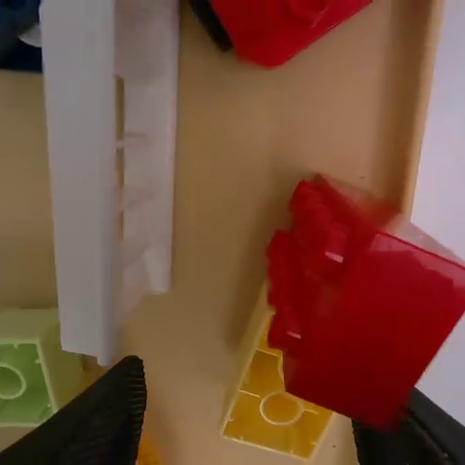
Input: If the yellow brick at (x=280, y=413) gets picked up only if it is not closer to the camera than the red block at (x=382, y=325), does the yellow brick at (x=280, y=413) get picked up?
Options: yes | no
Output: yes
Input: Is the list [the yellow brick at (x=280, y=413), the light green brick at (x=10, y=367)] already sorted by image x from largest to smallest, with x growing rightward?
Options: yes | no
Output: yes
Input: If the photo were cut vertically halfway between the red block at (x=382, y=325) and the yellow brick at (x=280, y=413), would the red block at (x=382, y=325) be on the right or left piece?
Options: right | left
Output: right
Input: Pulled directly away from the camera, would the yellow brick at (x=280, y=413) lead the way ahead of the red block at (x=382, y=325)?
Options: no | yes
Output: yes
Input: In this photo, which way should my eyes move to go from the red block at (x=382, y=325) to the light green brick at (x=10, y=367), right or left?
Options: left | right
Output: left
